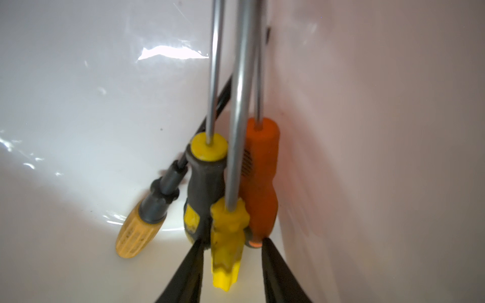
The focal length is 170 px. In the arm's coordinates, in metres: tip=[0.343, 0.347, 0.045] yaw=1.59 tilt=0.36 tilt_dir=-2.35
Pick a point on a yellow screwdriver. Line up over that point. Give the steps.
Yellow screwdriver: at (228, 262)
Where the gripper would land: (237, 248)
Offset right in the image ≈ -0.002 m
Offset up in the image ≈ -0.001 m
Image right, in the arm's axes = (cos(yaw), sin(yaw)) = (cos(1.59), sin(1.59)) = (-0.019, 1.000)
Image up, in the arm's axes = (-sin(yaw), cos(yaw)) = (-1.000, -0.019)
Move = offset right · image right + offset up · image up = -0.002 · (-0.019, 1.000) + (-0.001) · (-1.000, -0.019) = (0.001, -0.002) m
Goal = tip + move = (0.343, 0.347) + (0.001, -0.002) = (0.344, 0.345) m
Length of the move = √(0.001² + (-0.002)²) = 0.002 m
Lined up already (within 0.02 m)? 0.002 < 0.02, so yes
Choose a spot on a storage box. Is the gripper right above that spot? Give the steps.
Storage box: at (78, 78)
Where the gripper would land: (237, 248)
Offset right in the image ≈ -0.088 m
Offset up in the image ≈ 0.086 m
Image right, in the arm's axes = (cos(yaw), sin(yaw)) = (cos(1.59), sin(1.59)) = (-0.019, 1.000)
Image up, in the arm's axes = (-sin(yaw), cos(yaw)) = (-1.000, -0.019)
Move = offset right · image right + offset up · image up = -0.088 · (-0.019, 1.000) + 0.086 · (-1.000, -0.019) = (-0.084, -0.090) m
Goal = tip + move = (0.343, 0.347) + (-0.084, -0.090) = (0.259, 0.257) m
Length of the move = √((-0.084)² + (-0.090)²) = 0.123 m
Lined up (within 0.02 m)? 0.123 ≥ 0.02, so no
